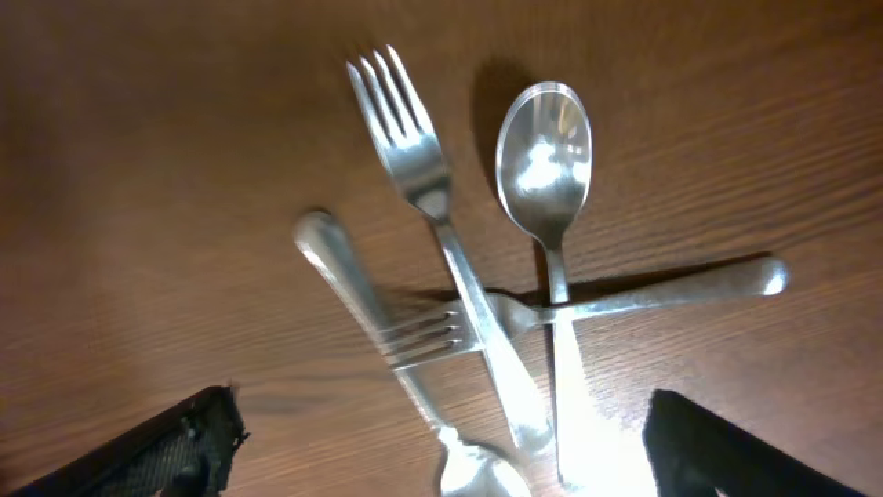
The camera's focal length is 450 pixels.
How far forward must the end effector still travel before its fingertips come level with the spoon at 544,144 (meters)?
About 0.131 meters.

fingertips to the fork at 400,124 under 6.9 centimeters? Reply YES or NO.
NO.

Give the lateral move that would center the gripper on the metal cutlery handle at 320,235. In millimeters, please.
Left 53 millimeters.

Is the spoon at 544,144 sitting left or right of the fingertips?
Right.

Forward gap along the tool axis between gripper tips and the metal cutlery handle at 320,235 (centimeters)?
About 11.4 centimeters.

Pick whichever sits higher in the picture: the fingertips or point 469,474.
The fingertips.

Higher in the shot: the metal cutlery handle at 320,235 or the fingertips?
The metal cutlery handle at 320,235.

